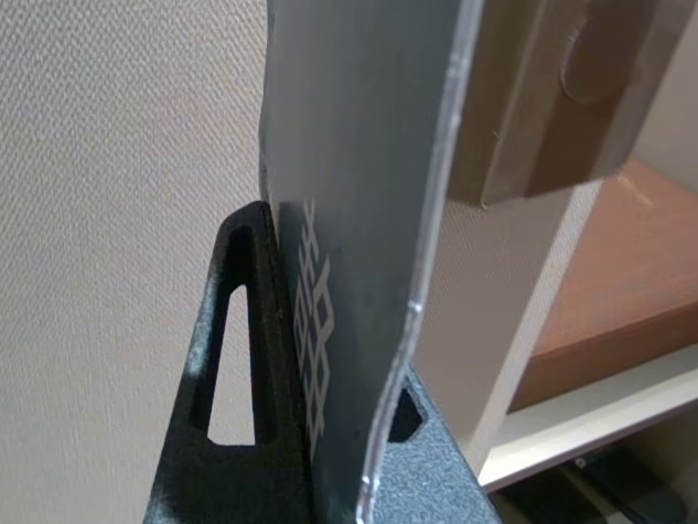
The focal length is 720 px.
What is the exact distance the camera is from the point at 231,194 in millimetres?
201

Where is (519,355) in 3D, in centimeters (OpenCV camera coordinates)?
(7.8, 4.4, 36.2)

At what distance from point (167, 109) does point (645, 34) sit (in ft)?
0.49

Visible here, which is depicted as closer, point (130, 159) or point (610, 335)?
point (130, 159)

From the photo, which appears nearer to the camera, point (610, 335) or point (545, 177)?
point (545, 177)

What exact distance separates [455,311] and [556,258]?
5.3 centimetres

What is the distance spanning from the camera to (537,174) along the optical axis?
0.808 ft

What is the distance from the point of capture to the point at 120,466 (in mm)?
243

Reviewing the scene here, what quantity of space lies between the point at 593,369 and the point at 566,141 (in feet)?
1.92

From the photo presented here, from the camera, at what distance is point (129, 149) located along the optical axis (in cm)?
17.3

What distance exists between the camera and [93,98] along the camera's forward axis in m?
0.16

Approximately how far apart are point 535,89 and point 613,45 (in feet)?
0.10

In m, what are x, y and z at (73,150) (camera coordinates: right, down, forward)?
(-0.066, -0.027, 0.164)

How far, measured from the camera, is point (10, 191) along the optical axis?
0.16 meters

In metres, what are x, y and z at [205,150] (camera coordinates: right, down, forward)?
(-0.038, -0.030, 0.187)

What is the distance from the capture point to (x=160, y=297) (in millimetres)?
208

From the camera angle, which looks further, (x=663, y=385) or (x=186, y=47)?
(x=663, y=385)

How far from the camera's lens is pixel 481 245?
287 mm

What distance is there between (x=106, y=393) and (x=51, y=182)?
0.265 ft

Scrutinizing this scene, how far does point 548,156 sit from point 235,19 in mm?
118

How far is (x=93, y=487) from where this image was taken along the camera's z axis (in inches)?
9.46

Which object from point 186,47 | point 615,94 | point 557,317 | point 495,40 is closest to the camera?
point 186,47

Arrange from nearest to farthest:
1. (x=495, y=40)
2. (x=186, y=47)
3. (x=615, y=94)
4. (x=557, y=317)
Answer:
1. (x=186, y=47)
2. (x=495, y=40)
3. (x=615, y=94)
4. (x=557, y=317)
